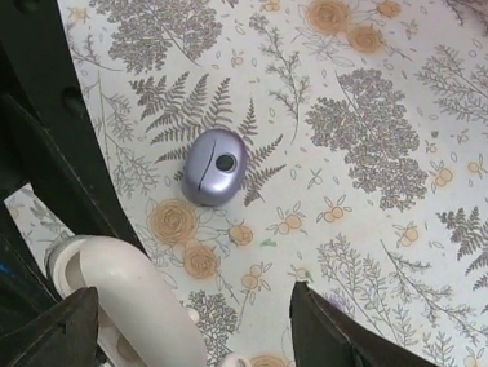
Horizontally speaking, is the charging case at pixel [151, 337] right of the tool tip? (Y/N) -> N
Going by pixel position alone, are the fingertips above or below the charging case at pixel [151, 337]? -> above
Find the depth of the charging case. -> 0.161 m
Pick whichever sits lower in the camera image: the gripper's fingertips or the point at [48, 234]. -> the gripper's fingertips
